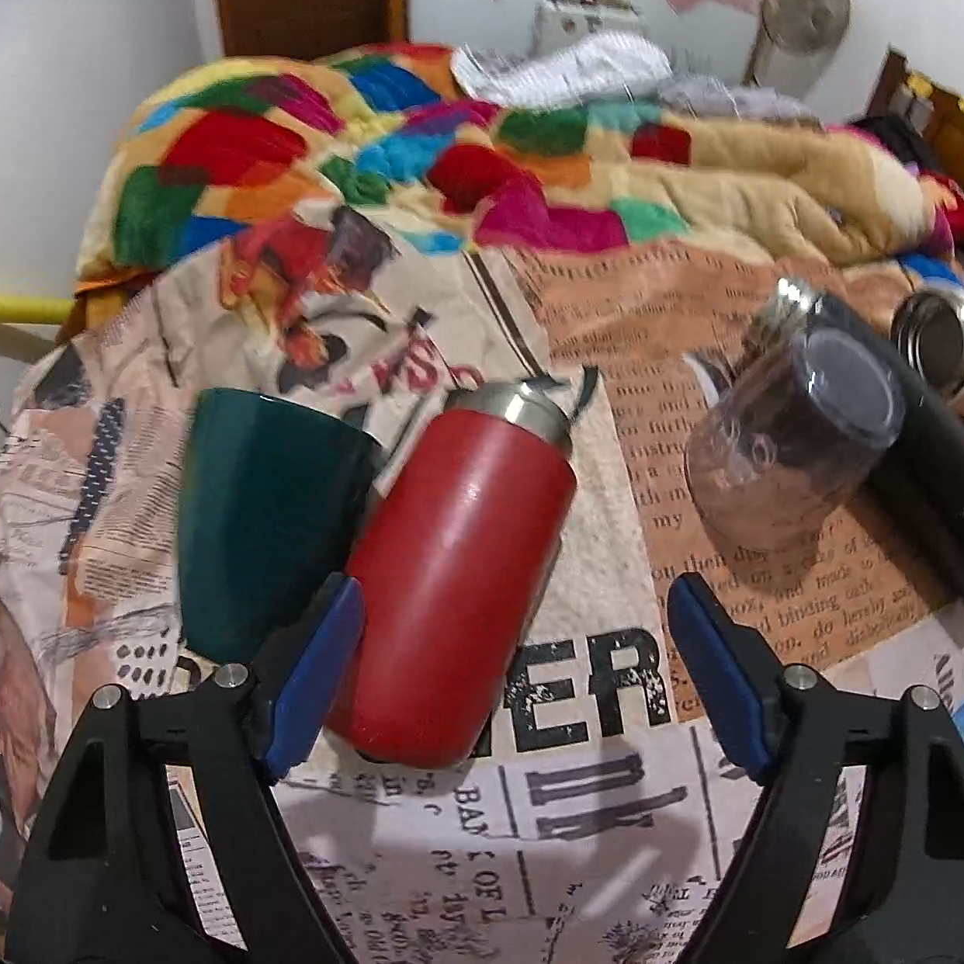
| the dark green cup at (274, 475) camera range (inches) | 5 |
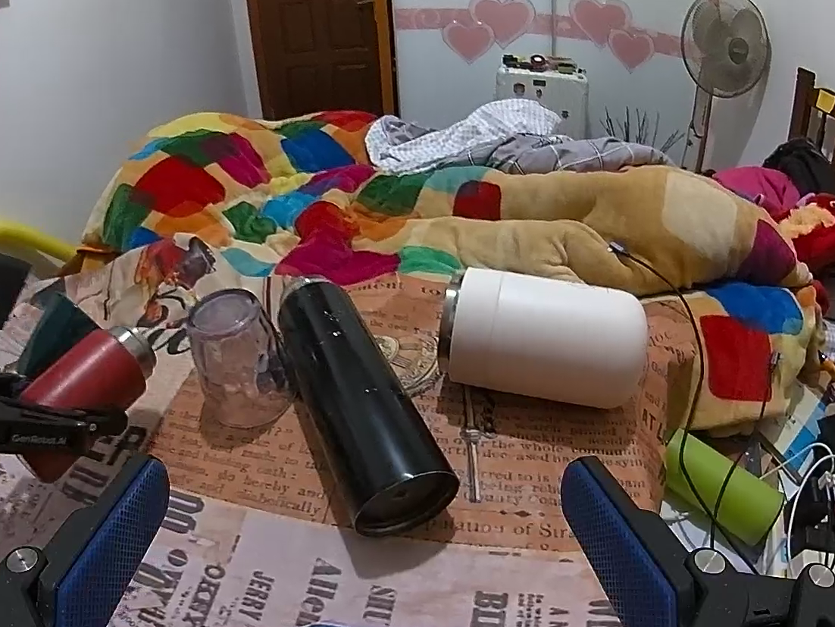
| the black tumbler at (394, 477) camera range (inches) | 9 |
